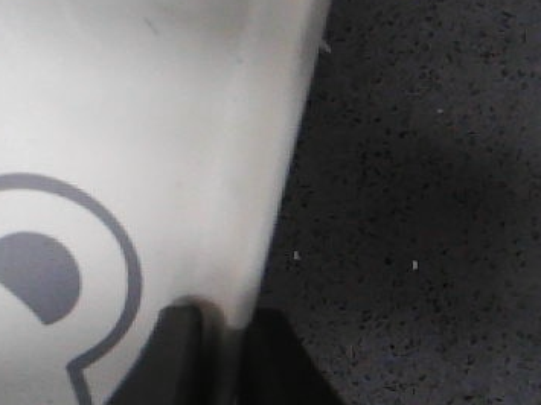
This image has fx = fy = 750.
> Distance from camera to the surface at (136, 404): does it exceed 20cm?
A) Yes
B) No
B) No
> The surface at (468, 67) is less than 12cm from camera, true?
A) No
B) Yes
A) No
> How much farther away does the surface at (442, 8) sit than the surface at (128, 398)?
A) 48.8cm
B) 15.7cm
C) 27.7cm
B) 15.7cm
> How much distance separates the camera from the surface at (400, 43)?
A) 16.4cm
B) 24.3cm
B) 24.3cm
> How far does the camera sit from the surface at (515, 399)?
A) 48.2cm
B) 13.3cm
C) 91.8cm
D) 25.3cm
D) 25.3cm
